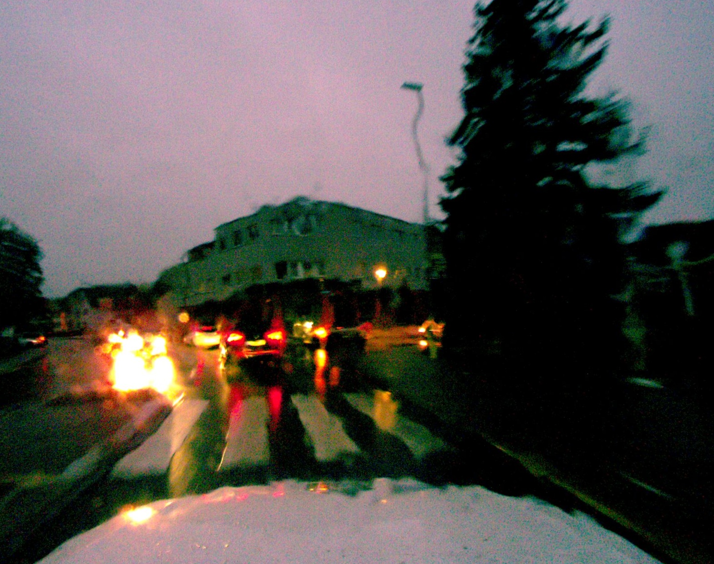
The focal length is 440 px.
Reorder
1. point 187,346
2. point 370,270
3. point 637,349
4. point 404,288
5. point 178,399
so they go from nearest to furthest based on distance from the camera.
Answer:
1. point 178,399
2. point 637,349
3. point 187,346
4. point 370,270
5. point 404,288

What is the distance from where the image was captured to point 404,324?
117 feet

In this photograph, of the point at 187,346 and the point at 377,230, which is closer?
the point at 187,346

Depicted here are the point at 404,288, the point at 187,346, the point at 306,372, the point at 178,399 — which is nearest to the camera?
the point at 178,399

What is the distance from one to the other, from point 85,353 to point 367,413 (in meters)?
5.76

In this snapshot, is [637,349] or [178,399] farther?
[637,349]

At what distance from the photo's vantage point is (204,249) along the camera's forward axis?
158 ft

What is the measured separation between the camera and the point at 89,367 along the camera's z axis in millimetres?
8367

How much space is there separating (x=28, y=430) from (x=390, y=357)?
399 inches

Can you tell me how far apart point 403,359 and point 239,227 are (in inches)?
1133

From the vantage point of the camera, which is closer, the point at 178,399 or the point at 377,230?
the point at 178,399

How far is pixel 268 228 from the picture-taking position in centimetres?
3522

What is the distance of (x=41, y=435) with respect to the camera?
18.6 ft

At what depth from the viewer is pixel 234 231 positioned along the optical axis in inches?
1556

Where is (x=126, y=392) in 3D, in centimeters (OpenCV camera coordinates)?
(-467, 219, 849)

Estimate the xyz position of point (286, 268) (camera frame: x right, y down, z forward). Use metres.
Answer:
(-5.92, -1.13, 36.11)

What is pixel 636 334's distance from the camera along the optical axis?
9.08 m

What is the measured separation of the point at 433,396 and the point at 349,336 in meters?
18.5

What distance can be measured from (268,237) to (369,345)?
11.7 meters

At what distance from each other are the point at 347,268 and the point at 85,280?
28310 millimetres

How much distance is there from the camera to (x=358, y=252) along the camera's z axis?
125ft

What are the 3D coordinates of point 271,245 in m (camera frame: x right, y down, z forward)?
(-6.86, -2.87, 34.82)

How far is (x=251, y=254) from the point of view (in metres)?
36.8
